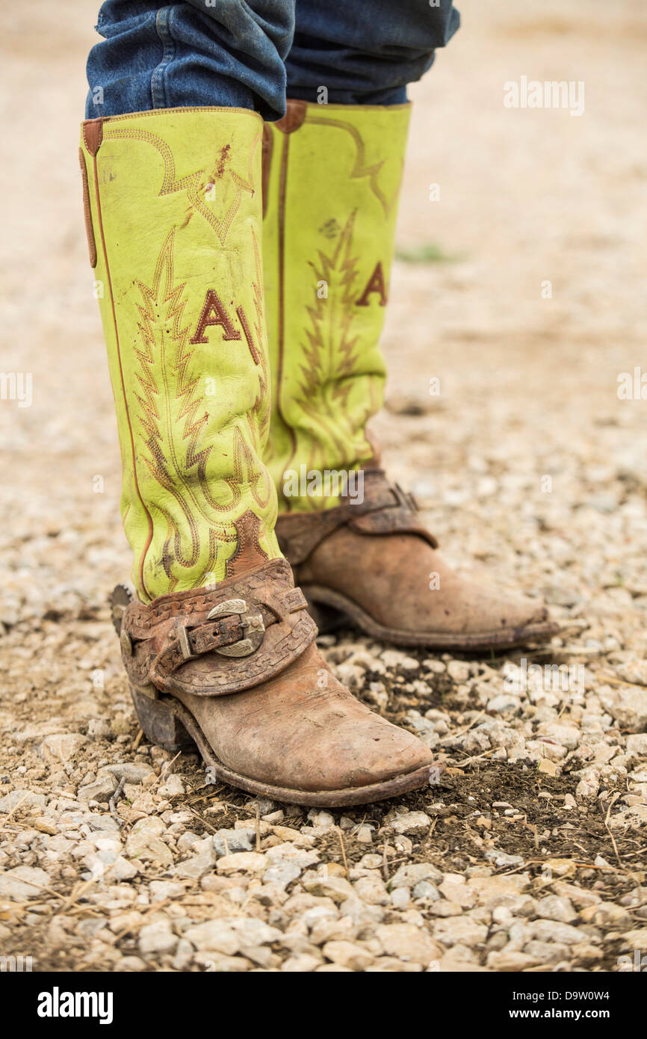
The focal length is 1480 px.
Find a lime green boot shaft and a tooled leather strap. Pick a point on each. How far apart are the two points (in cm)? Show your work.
Lime green boot shaft: at (184, 337), depth ≈ 86.2 cm
Tooled leather strap: at (218, 634), depth ≈ 87.5 cm
Offset across the image ≈ 17.5 cm
Depth offset = 87.5 − 86.2 = 1.3 cm
Distance = √(offset across the image² + depth offset²) = √(17.5² + 1.3²) = 17.5 cm
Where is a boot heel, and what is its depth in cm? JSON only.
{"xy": [160, 722], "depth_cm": 92.0}
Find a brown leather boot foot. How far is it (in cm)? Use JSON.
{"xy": [263, 696], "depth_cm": 88.4}
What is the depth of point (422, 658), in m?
1.068
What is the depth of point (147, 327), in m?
0.865
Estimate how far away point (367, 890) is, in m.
0.797
